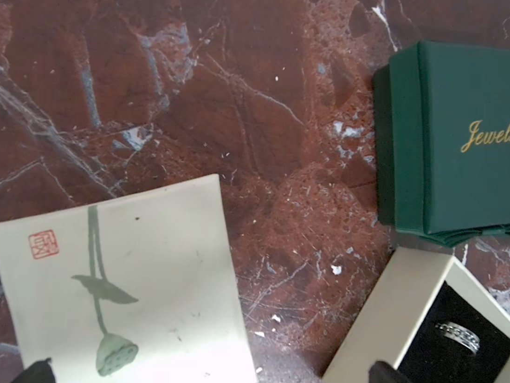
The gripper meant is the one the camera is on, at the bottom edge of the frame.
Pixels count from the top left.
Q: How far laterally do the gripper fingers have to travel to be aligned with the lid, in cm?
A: Left: 3.4 cm
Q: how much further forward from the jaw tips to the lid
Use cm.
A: 2.9 cm
